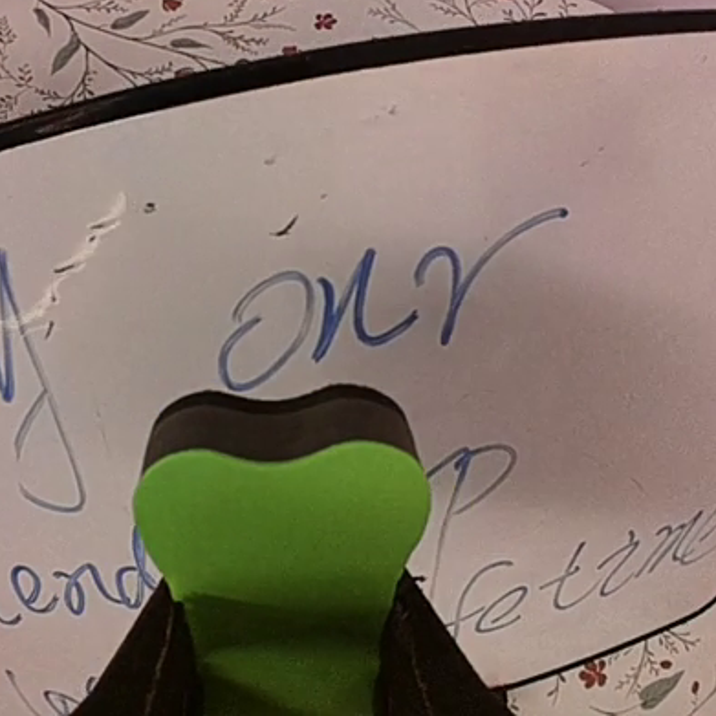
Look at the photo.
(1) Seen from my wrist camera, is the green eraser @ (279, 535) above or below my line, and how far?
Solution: up by 2.6 cm
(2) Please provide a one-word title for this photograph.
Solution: Whiteboard
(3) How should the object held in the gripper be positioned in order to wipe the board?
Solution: Dark pad against the surface.
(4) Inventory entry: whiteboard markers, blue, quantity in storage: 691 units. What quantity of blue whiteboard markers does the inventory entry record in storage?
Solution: The inventory entry records 691 units in storage.
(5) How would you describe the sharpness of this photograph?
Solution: The image is slightly soft and grainy, although the larger handwritten strokes remain distinct.
